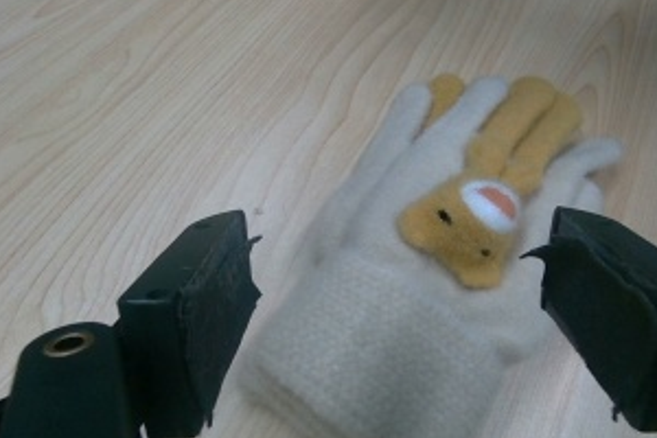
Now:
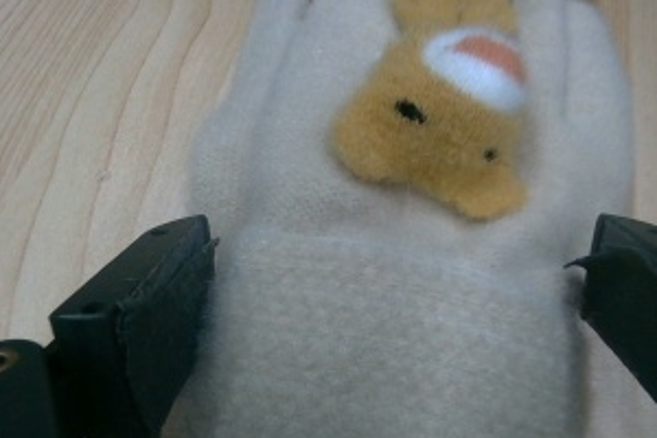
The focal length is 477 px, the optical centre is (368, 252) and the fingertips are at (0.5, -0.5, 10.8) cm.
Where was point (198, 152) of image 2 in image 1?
[327, 206]
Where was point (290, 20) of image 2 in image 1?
[405, 141]
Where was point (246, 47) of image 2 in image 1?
[371, 147]
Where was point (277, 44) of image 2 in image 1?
[391, 154]
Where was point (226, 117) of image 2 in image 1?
[350, 190]
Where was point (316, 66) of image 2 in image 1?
[407, 177]
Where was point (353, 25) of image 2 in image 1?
[438, 157]
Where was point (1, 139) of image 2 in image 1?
[199, 168]
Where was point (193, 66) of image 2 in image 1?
[328, 152]
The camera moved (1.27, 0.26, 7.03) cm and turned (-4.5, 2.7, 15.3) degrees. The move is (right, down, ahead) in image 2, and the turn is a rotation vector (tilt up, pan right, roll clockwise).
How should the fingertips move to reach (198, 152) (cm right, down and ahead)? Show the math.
Match in image 1: (327, 206)
Lens distortion: small
Without the rotation = (327, 206) rotated by (4.5, -2.7, -15.3) degrees = (288, 184)
Shift in x = 288 - 198 = 90 px
Pixels from centre = 288 - 368 = -80 px
Depth = (focal length · move right - pixels from centre · move ahead) / shift = (477 · 1.27 - (-80) · 7.03) / 90 = (605.79 - (-562.4)) / 90 = 1168.19 / 90 = 13.0 cm
Right of the camera = (x - centre x) · depth / focal length = (198 - 368) · 13.0 / 477 = -4.6 cm
Down from the camera = (y - centre y) · depth / focal length = (152 - 252) · 13.0 / 477 = -2.7 cm
Offset = (right, down, depth) - fingertips = (-4.6, -2.7, 13.0) - (0.5, -0.5, 10.8) = (-5.1, -2.2, 2.2) cm
Would the fingertips close on that exact spot? no
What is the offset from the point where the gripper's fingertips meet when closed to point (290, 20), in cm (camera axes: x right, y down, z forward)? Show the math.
Match in image 1: (405, 141)
Lens distortion: small
Without the rotation = (405, 141) rotated by (4.5, -2.7, -15.3) degrees = (347, 98)
Shift in y = 98 - 20 = 78 px
Pixels from centre = 98 - 252 = -154 px
Depth = (focal length · move down - pixels from centre · move ahead) / shift = (477 · 0.26 - (-154) · 7.03) / 78 = (124.02 - (-1082.62)) / 78 = 1206.64 / 78 = 15.5 cm
Right of the camera = (x - centre x) · depth / focal length = (290 - 368) · 15.5 / 477 = -2.5 cm
Down from the camera = (y - centre y) · depth / focal length = (20 - 252) · 15.5 / 477 = -7.5 cm
Offset = (right, down, depth) - fingertips = (-2.5, -7.5, 15.5) - (0.5, -0.5, 10.8) = (-3.0, -7.0, 4.7) cm
Would the fingertips close on that exact spot? no
